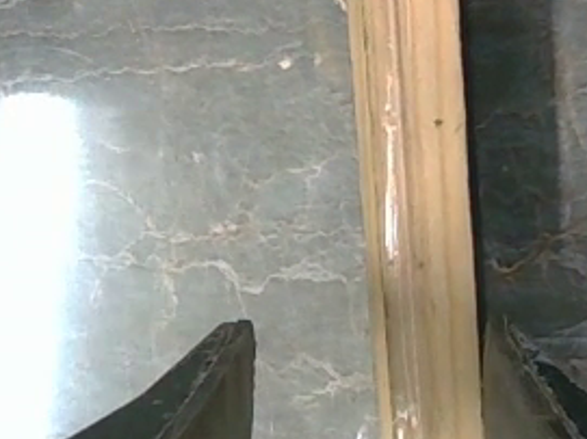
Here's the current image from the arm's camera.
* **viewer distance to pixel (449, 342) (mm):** 144
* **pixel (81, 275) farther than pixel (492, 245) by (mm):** 55
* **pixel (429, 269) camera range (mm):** 143
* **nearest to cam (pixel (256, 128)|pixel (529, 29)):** pixel (529, 29)
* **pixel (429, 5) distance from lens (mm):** 141
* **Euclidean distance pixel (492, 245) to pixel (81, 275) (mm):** 100
